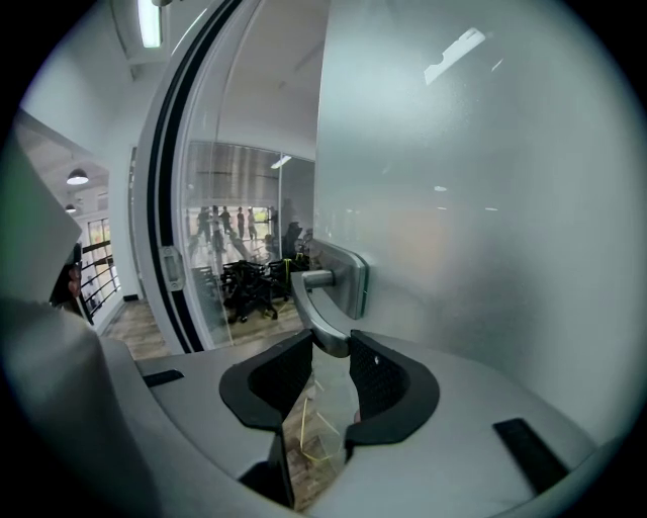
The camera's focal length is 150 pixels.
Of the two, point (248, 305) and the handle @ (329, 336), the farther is point (248, 305).
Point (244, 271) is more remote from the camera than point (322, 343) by 1.6 m.
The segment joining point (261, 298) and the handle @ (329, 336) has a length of 1.7 m.
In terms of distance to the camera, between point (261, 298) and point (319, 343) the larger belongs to point (261, 298).
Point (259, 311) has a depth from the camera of 1.6 m.
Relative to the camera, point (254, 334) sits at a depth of 1.3 m.
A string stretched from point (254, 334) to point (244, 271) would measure 0.8 m.
